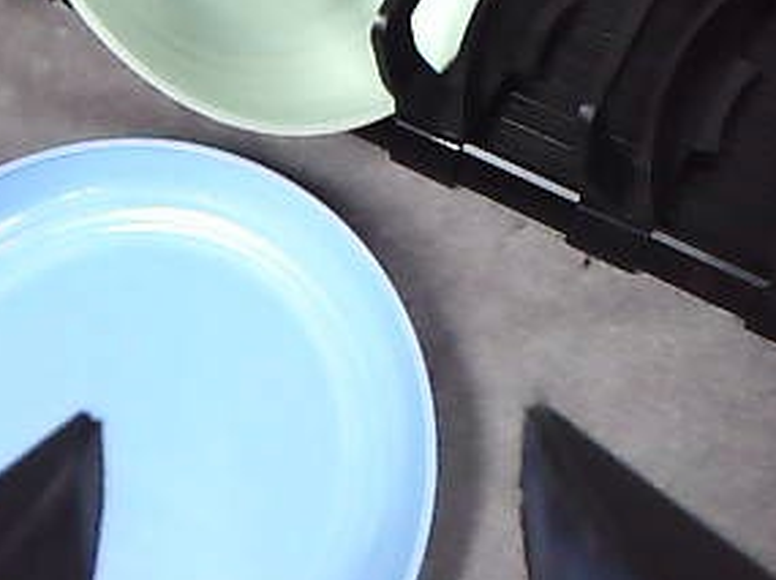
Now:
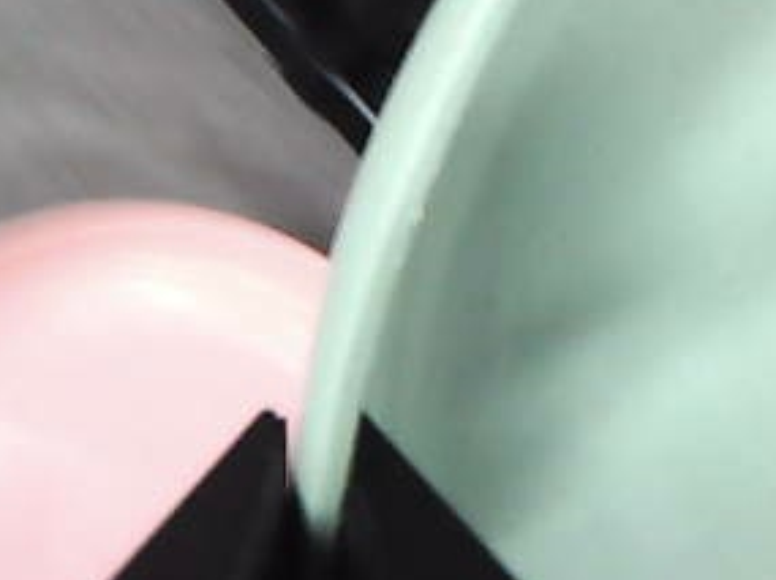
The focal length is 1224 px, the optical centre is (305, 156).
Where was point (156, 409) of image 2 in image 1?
[66, 314]
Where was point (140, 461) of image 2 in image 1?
[68, 361]
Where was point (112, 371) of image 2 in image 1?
[18, 300]
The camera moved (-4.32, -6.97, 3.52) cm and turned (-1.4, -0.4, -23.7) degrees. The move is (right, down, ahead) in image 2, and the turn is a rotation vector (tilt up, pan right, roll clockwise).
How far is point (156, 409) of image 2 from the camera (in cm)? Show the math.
In image 1: (66, 314)
Lens distortion: small
With the camera's turn undone = (66, 314) rotated by (1.4, 0.4, 23.7) degrees = (38, 177)
Disparity in y = 177 − 409 = -232 px
Pixels from centre = 177 − 156 = 21 px
Depth = (focal length × move down − pixels from centre × move ahead) ÷ disparity = (1224 × (-6.97) − 21 × 3.52) ÷ (-232) = (-8531.28 − 73.92) ÷ (-232) = -8605.2 ÷ (-232) = 37.1 cm
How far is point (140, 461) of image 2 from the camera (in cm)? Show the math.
In image 1: (68, 361)
Lens distortion: small
With the camera's turn undone = (68, 361) rotated by (1.4, 0.4, 23.7) degrees = (21, 221)
Disparity in y = 221 − 461 = -240 px
Pixels from centre = 221 − 156 = 65 px
Depth = (focal length × move down − pixels from centre × move ahead) ÷ disparity = (1224 × (-6.97) − 65 × 3.52) ÷ (-240) = (-8531.28 − 228.8) ÷ (-240) = -8760.08 ÷ (-240) = 36.5 cm
